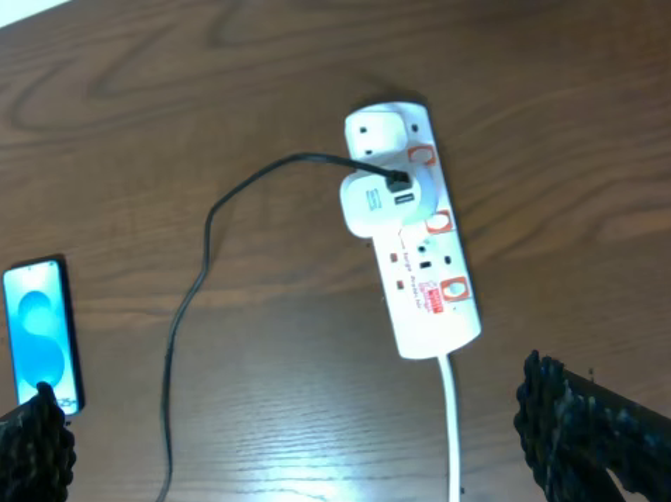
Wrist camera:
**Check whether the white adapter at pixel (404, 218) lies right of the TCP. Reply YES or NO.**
YES

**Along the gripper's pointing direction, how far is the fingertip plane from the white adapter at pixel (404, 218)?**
9.5 inches more.

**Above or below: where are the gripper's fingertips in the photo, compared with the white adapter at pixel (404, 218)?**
The gripper's fingertips appear below the white adapter at pixel (404, 218) in the photo.

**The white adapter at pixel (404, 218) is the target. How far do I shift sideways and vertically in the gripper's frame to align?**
The gripper should go 3.6 inches right and 1.8 inches down.

